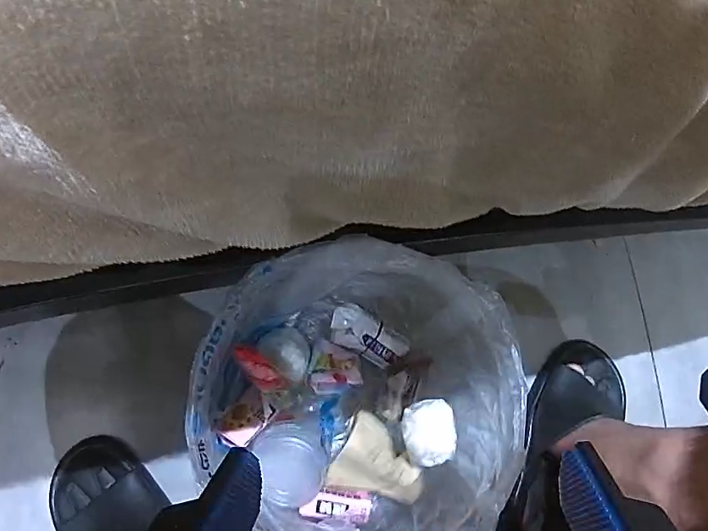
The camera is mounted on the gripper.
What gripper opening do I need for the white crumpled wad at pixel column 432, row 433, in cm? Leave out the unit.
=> 4.9
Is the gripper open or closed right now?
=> The gripper is open, with its two fingers spread well apart.
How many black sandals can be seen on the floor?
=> There are two black sandals, one on each side.
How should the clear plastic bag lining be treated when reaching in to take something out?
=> Reach in through the open top without snagging the thin plastic, since it could tear or get pulled along.
